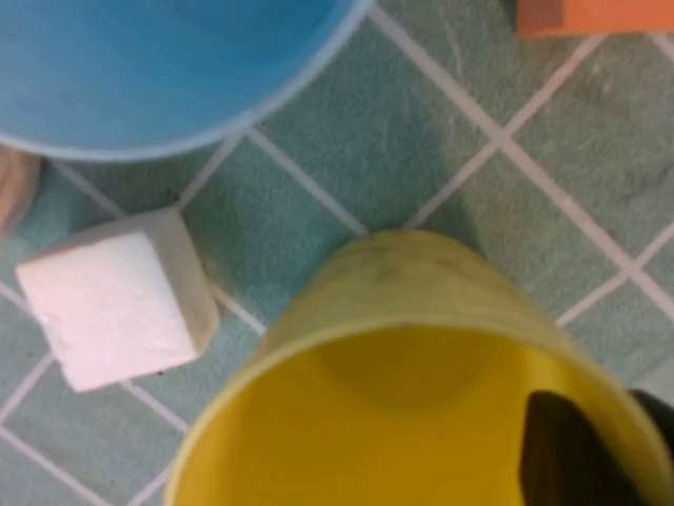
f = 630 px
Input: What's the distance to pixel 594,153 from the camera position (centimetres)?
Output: It's roughly 19 centimetres from the lens.
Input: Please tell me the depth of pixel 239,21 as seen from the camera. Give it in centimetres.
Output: Its depth is about 16 centimetres.
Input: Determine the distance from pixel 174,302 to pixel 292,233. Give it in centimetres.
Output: Around 5 centimetres, point to point.
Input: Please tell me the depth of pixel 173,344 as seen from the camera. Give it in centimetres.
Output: 17 centimetres or so.
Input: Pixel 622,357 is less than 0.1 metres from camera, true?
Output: no
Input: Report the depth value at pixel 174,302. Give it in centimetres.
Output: It's 17 centimetres away.
